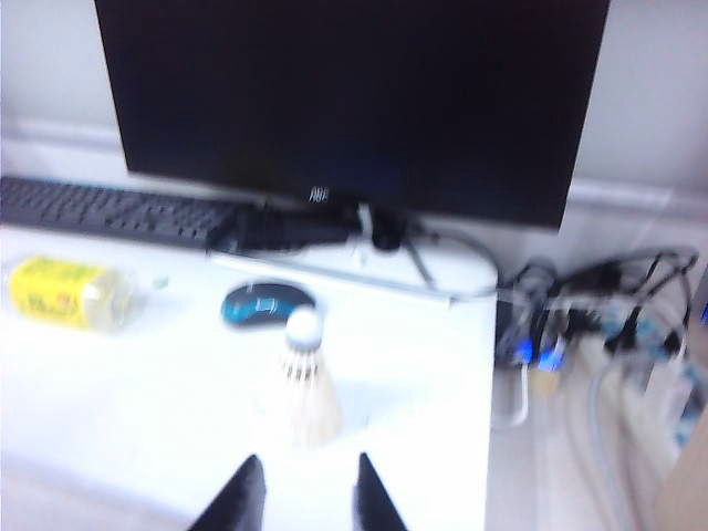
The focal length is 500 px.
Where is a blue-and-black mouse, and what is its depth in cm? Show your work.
Location: (251, 304)
Edges: (222, 304), (314, 304)
Apparent size = 314 − 222 = 92 px
Physical size ≈ 9.2 cm
Depth = focal length × physical size ÷ apparent size = 500 × 9.2 ÷ 92 = 50.0 cm
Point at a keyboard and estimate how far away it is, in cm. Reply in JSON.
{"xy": [183, 221], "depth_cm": 66.7}
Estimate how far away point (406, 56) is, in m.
0.496
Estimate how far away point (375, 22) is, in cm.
48.9
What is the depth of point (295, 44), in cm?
52.0
